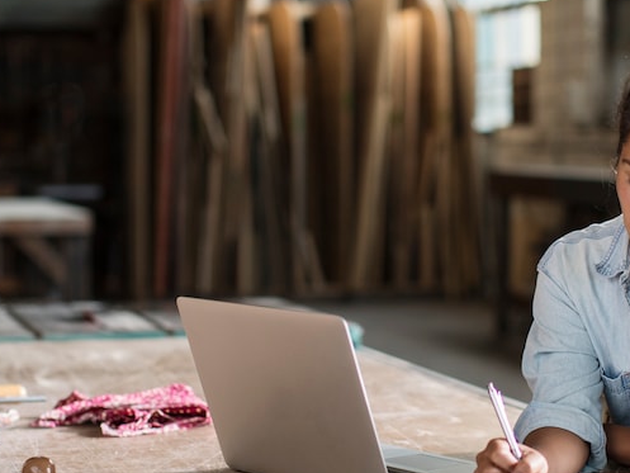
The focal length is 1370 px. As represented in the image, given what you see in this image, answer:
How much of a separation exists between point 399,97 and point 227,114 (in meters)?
1.26

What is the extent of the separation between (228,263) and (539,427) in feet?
26.5

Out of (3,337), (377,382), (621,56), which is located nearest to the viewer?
(377,382)

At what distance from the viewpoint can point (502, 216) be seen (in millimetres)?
8119

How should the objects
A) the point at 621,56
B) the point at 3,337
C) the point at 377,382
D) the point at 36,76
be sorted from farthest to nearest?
1. the point at 36,76
2. the point at 621,56
3. the point at 3,337
4. the point at 377,382

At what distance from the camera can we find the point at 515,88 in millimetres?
9360

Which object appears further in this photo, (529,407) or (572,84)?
(572,84)

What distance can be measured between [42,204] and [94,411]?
484cm

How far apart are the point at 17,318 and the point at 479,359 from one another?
3.88 metres

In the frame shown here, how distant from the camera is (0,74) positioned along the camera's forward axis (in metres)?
10.3

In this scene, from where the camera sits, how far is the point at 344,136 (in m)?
9.88

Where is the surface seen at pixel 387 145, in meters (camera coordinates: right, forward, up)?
(0.53, 9.92, 0.66)

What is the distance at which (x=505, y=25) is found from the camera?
10187 mm

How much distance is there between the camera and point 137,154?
33.0 ft

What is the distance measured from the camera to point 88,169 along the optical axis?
10.6 metres

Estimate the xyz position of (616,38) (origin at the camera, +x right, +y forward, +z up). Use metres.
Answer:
(1.93, 8.69, 1.27)

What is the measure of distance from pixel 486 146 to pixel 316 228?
4.71ft

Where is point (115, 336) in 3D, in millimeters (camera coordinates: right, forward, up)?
(-501, 3475, -253)

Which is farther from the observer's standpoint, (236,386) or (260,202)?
(260,202)

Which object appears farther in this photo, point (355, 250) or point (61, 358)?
point (355, 250)

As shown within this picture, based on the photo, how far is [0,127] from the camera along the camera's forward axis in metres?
10.4

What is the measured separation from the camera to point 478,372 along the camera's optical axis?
686 cm

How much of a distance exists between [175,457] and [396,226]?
25.9 ft
